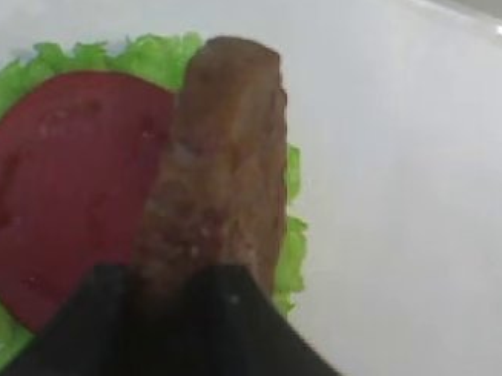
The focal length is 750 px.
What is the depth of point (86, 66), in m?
0.22
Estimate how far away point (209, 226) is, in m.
0.12
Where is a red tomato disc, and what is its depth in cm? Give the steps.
Pixel: (60, 175)
Endpoints: (17, 317), (91, 72)
Span in the image = √((91 - 17)² + (317 - 72)²) = 256 px
Real span ≈ 7.6 cm
Distance = focal length × real span / span in the image = 750 × 7.6 / 256 = 22.3 cm
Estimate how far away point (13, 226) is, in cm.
22.1
